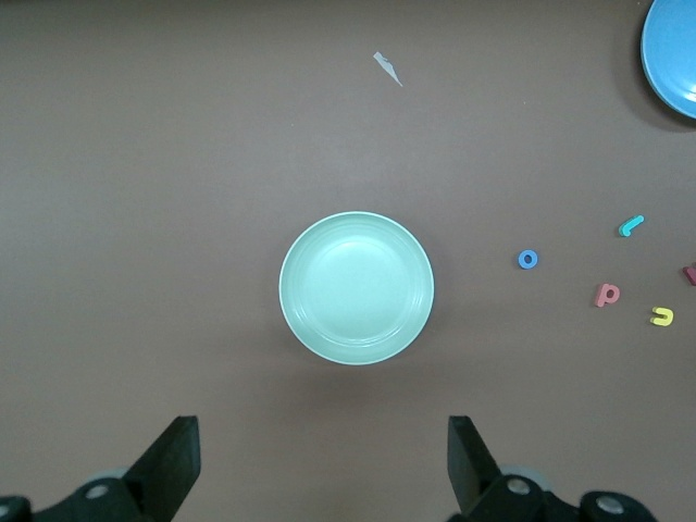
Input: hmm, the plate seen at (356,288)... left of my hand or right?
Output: right
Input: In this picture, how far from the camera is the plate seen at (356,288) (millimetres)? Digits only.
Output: 559
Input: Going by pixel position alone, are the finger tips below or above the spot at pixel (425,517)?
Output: above
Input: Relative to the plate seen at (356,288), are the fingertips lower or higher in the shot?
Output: lower
